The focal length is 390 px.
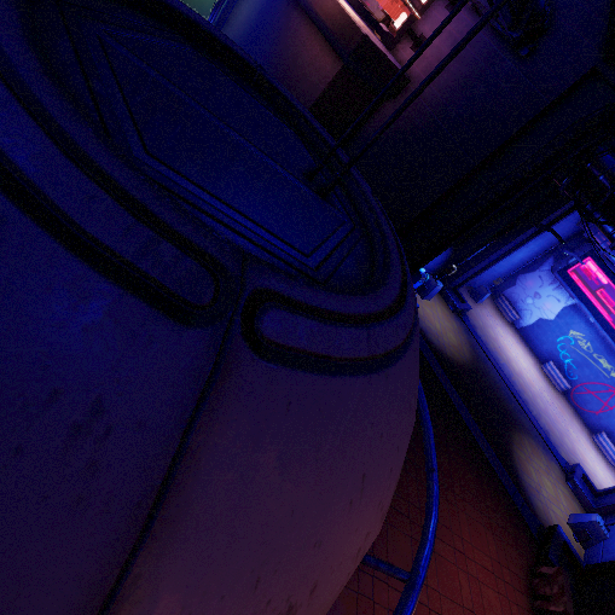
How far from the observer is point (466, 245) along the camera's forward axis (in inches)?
825

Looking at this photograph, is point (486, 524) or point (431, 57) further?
point (431, 57)

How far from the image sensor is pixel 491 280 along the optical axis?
30.9m

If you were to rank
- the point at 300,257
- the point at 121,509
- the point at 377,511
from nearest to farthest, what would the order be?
the point at 121,509
the point at 300,257
the point at 377,511

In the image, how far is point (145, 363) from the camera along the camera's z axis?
151 centimetres

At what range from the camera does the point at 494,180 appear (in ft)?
45.9

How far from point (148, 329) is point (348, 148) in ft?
56.4

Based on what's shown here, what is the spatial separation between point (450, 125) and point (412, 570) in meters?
14.7

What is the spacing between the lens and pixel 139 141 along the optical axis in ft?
7.15

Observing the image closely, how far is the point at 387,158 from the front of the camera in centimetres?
1596

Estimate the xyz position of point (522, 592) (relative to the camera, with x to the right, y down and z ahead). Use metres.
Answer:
(6.18, 8.27, 11.23)

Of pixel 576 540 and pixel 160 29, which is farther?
pixel 576 540

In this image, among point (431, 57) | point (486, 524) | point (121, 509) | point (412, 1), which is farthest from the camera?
point (431, 57)

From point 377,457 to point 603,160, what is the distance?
17440 millimetres

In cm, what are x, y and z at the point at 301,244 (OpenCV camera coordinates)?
(-5, -45, 282)

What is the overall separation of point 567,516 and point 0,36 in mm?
21928

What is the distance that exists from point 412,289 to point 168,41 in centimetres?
303

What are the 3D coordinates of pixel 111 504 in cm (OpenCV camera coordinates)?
(-77, 78, 144)

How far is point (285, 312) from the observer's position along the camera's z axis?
76.8 inches

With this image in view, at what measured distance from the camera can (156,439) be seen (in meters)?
1.53

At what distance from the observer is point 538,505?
15408 mm

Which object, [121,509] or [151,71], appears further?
[151,71]

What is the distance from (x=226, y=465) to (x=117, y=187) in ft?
4.30
